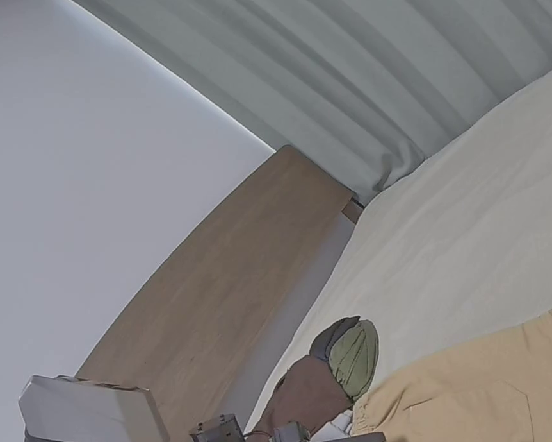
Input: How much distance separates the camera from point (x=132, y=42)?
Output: 163.9 centimetres or so.
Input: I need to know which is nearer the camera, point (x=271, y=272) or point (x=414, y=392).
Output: Point (x=414, y=392) sits closer.
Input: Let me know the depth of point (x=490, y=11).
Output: 83.1 centimetres.
